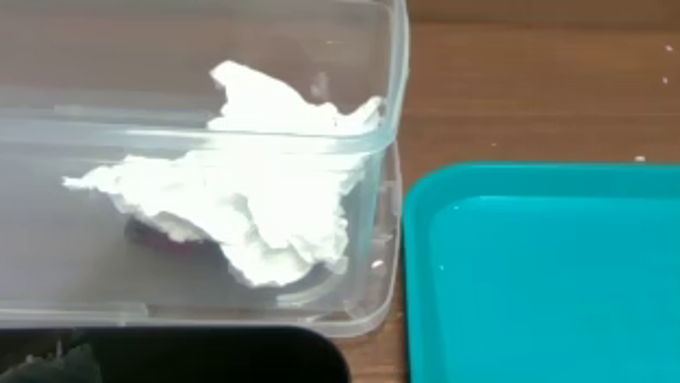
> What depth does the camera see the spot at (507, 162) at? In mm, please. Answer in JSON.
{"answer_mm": 430}
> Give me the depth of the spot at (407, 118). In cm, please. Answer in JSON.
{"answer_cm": 47.1}
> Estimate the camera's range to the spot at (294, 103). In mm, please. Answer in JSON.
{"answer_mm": 373}
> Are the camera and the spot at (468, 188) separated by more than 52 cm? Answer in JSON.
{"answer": false}
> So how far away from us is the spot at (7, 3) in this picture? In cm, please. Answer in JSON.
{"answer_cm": 42.4}
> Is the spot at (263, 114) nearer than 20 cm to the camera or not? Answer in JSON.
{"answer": false}
